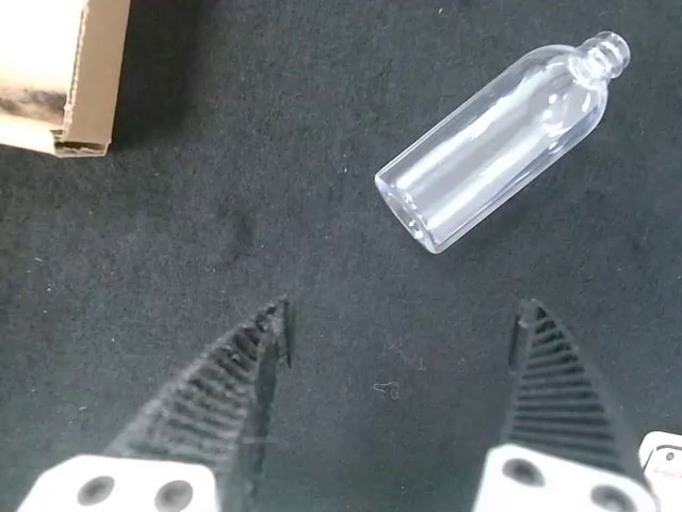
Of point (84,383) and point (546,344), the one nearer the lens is point (546,344).
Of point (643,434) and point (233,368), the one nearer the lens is point (233,368).
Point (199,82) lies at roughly 8.1 inches from the camera.
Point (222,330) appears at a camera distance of 8.7 inches.
